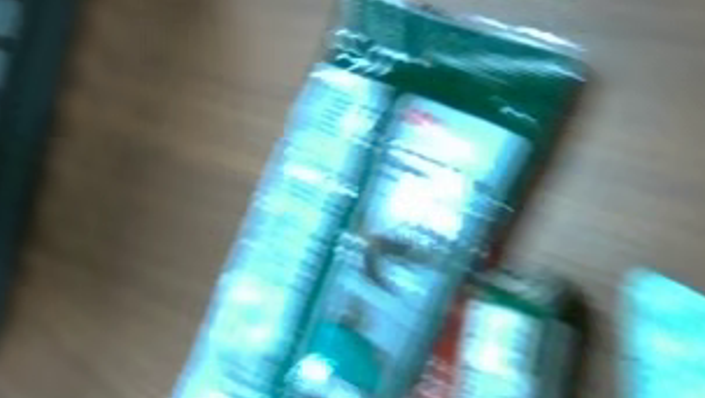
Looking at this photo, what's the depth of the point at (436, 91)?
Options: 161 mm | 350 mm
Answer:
350 mm
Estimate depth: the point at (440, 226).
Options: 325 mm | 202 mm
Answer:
325 mm
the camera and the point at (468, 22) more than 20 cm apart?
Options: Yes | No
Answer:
Yes
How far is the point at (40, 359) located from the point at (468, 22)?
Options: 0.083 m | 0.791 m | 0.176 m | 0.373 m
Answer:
0.373 m
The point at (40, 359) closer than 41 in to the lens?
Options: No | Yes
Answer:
Yes
